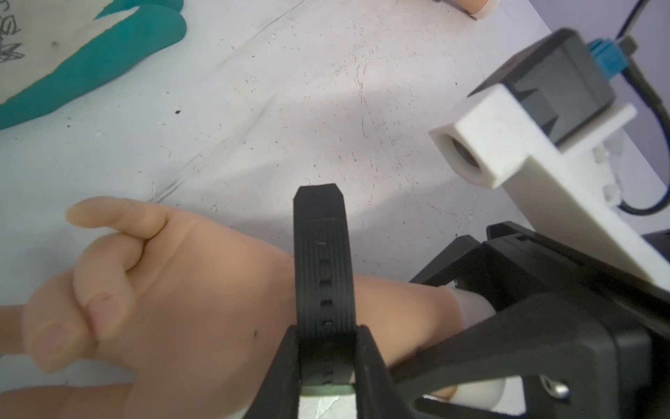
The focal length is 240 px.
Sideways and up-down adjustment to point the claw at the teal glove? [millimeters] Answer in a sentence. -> You point straight at the teal glove after moving 161 millimeters left and 106 millimeters up.
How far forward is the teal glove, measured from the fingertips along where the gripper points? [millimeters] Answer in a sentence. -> The gripper's remaining advance to be level with the teal glove is 110 millimeters.
